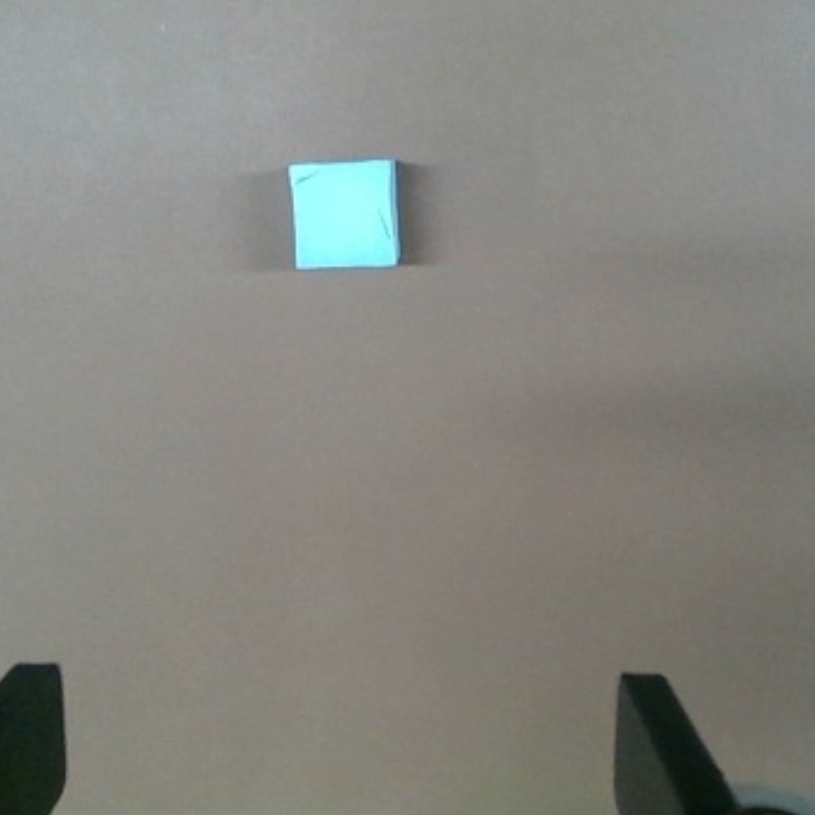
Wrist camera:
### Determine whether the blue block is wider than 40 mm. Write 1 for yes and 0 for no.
1

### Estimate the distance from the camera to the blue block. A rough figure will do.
548 mm

